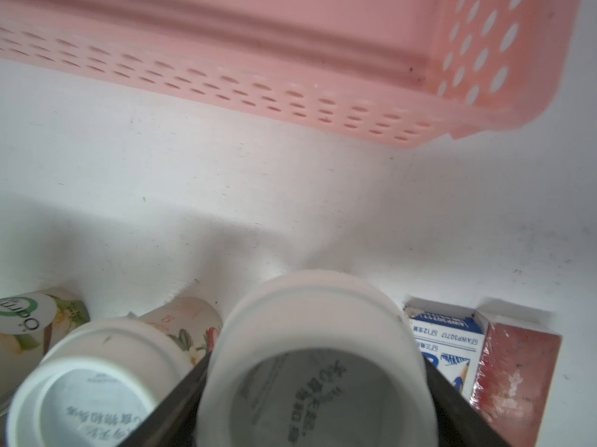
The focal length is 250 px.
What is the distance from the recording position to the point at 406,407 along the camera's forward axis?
0.069 metres

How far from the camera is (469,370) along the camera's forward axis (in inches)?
6.01

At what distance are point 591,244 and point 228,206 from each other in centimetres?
24.2

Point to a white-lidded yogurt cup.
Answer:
(317,348)

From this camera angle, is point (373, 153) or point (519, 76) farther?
point (373, 153)

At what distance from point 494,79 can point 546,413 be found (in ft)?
0.699

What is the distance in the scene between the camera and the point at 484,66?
0.355 ft

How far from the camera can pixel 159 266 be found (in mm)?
174

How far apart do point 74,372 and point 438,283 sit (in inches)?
7.72

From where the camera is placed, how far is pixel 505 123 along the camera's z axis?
0.275 ft

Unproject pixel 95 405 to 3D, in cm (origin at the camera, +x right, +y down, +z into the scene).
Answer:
(-8.7, 7.2, 11.0)

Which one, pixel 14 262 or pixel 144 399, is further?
pixel 14 262

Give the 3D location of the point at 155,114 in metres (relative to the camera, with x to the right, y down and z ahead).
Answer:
(-0.093, -0.067, 0.167)

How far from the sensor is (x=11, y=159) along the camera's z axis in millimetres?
173

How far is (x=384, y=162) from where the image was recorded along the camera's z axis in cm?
16.2

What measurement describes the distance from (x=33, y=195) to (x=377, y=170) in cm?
23.0

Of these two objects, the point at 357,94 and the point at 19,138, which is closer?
the point at 357,94

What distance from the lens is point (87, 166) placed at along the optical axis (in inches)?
6.74
